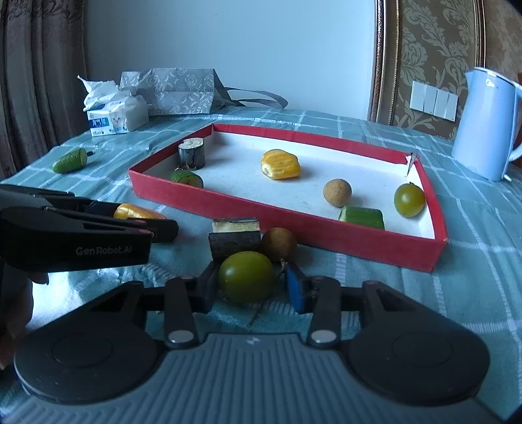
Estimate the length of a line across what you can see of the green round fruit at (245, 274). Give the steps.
Actual span ≈ 2.9 cm
Edges: (242, 251), (250, 302)
Span in the image = √((250 − 242)² + (302 − 251)²) = 52 px
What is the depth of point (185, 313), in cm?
6.8
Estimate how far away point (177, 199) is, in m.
0.227
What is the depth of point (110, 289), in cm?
15.2
